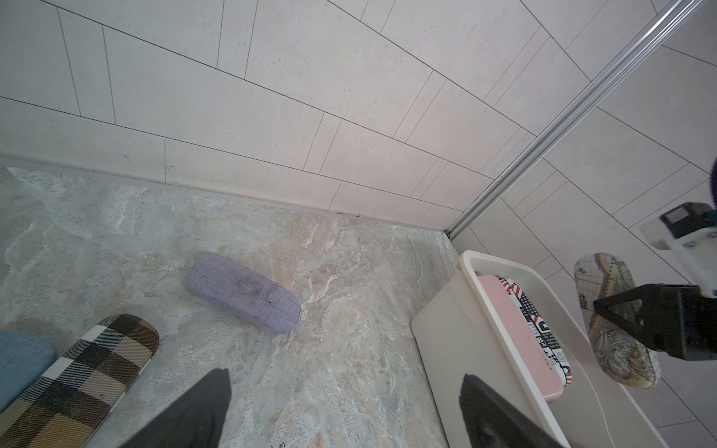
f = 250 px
How much length does the lilac case at x=242, y=298 have? I need it in mm. A rough figure will do. Leave out the unit. -> 162
Please report the distance between the lens and the plaid case at x=81, y=384. I need it in mm. A rough figure will do. Leave out the unit. -> 216
What distance is the lilac case at x=242, y=298 from the camera at? I need it in mm. A rough figure will do. Leave out the unit. -> 332
Please determine how far apart the lilac case at x=242, y=298 and the plaid case at x=81, y=384 are. I need it in mm. A rough figure will do. Leave out the unit. -> 154
